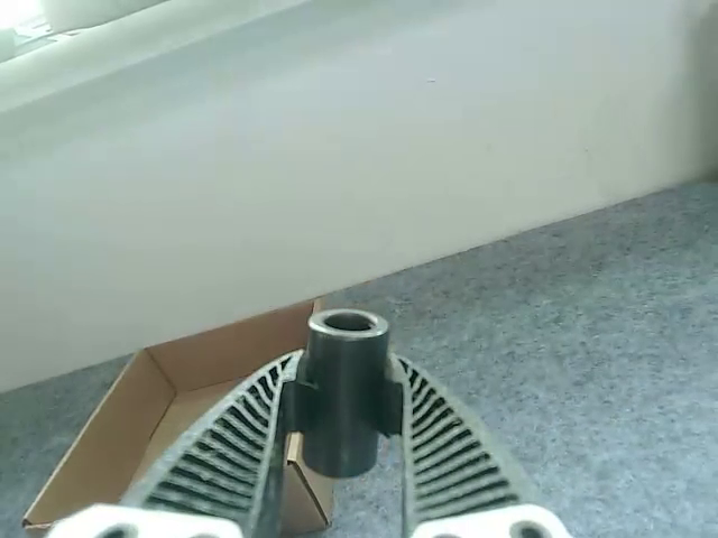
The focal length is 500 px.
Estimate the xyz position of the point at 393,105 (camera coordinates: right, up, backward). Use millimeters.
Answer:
(18, 134, -413)

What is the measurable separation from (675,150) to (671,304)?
0.608ft

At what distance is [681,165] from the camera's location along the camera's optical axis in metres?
0.441

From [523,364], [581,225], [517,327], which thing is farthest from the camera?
[581,225]

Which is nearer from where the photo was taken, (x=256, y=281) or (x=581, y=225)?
(x=581, y=225)

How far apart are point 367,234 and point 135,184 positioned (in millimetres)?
206

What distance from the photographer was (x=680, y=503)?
8.38 inches

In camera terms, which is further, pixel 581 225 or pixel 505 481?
pixel 581 225

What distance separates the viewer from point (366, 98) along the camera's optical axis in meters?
0.410

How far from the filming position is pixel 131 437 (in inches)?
13.78

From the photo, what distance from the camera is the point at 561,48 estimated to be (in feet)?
1.301

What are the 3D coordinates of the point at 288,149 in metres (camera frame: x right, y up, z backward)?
(-0.070, 0.101, -0.427)

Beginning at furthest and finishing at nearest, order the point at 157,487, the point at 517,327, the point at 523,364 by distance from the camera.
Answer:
the point at 517,327 > the point at 523,364 > the point at 157,487

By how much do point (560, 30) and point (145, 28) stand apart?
0.309m

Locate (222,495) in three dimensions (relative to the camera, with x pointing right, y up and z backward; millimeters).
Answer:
(-24, -36, -80)

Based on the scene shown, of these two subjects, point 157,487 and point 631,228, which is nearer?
point 157,487

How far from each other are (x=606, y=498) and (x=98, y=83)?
0.439m

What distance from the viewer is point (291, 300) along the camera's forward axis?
493 mm

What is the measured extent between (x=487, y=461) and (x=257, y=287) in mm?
418

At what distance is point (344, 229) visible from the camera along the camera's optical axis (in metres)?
0.461

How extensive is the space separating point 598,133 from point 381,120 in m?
0.182

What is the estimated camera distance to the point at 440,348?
35.9cm

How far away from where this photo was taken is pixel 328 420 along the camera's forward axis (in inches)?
4.46
